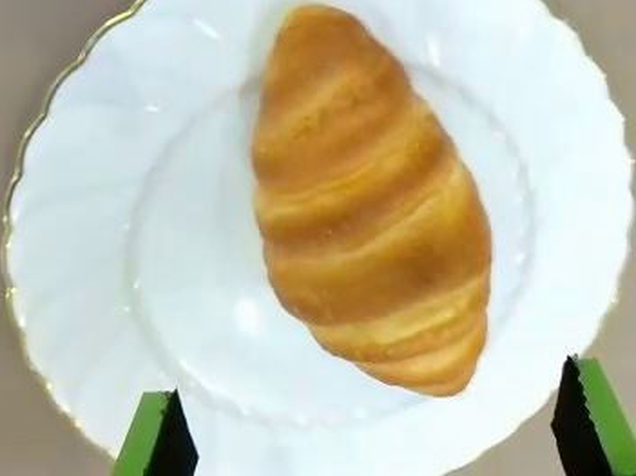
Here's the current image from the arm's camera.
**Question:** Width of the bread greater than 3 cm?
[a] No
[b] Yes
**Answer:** b

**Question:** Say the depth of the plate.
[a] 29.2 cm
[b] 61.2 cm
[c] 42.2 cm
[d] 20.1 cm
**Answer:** d

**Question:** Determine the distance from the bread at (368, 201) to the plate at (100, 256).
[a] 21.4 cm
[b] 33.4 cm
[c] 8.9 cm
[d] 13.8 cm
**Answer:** c

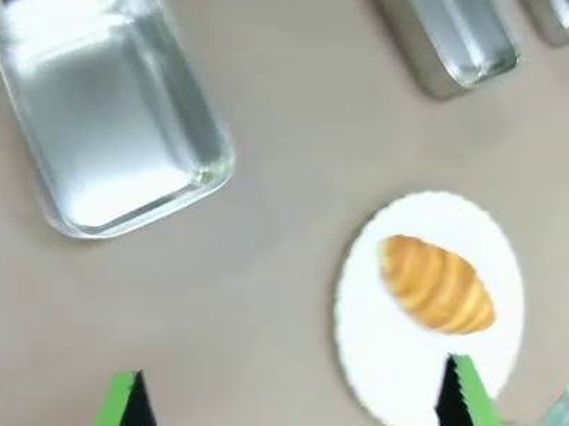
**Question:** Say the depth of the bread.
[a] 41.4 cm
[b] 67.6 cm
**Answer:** a

